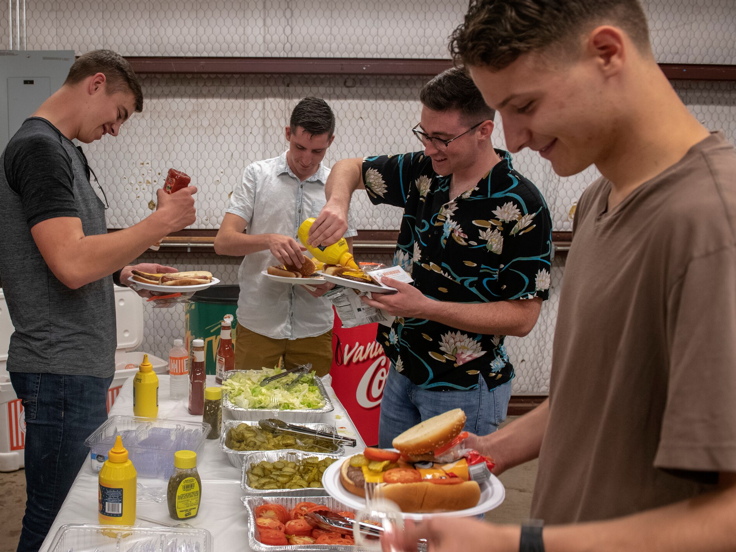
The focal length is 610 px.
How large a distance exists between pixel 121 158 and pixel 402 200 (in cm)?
306

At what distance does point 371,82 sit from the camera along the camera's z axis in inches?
188

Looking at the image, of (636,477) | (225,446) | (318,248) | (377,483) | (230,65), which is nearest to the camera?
(636,477)

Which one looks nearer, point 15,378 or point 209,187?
point 15,378

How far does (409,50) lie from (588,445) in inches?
171

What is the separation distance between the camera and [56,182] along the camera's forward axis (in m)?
1.95

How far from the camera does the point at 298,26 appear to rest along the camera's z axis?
15.4 ft

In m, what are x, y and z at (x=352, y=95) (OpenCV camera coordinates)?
(-0.12, -1.41, 4.78)

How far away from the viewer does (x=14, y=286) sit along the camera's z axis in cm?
205

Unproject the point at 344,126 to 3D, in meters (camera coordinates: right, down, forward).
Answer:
(-0.19, -1.16, 4.79)

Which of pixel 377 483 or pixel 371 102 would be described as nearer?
pixel 377 483

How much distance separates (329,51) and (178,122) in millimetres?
1282

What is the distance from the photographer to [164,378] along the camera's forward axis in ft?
9.07

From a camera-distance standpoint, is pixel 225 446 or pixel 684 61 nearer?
pixel 225 446

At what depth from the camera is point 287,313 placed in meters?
3.48

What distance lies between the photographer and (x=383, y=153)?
15.7 ft

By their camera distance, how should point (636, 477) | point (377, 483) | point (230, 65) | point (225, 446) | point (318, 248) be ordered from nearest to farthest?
point (636, 477) < point (377, 483) < point (225, 446) < point (318, 248) < point (230, 65)

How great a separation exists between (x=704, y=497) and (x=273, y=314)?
9.55 ft

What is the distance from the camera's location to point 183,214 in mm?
2280

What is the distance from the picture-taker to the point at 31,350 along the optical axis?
2036mm

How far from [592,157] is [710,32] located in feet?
16.3

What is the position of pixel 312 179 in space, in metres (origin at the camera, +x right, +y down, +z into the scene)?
(-0.32, -0.56, 3.55)

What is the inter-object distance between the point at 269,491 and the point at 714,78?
487cm
